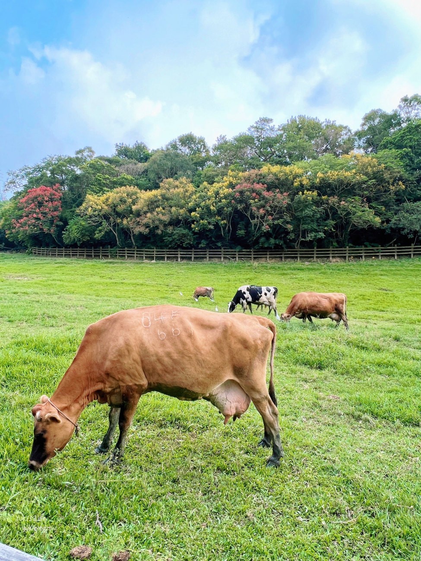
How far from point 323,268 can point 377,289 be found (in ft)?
24.7

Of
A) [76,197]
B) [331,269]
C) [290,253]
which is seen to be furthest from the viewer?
[76,197]

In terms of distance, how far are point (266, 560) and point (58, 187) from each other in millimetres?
48370

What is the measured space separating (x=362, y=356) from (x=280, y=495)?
457cm

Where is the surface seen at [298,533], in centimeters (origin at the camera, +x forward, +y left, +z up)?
(253, -73, -210)

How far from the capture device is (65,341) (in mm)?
6367

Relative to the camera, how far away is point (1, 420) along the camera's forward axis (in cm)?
375

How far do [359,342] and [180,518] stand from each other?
6.19 metres

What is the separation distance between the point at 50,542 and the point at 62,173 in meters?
48.7

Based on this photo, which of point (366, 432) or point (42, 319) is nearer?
point (366, 432)

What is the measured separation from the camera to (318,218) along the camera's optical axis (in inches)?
1174

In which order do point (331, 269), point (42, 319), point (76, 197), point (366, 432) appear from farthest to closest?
point (76, 197) → point (331, 269) → point (42, 319) → point (366, 432)

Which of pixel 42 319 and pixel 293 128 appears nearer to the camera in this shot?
pixel 42 319

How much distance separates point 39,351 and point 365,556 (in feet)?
19.1

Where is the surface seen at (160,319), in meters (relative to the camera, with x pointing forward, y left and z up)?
(3.48, 0.56, -0.45)

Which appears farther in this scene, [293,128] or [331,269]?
[293,128]

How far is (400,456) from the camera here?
3.54 meters

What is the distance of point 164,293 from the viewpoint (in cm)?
1741

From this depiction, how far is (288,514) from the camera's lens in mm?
2732

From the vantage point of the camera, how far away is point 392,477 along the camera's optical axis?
126 inches

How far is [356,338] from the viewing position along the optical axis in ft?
25.1

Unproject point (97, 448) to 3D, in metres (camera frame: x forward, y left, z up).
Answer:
(3.49, 1.29, -1.92)

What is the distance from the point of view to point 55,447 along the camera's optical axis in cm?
300
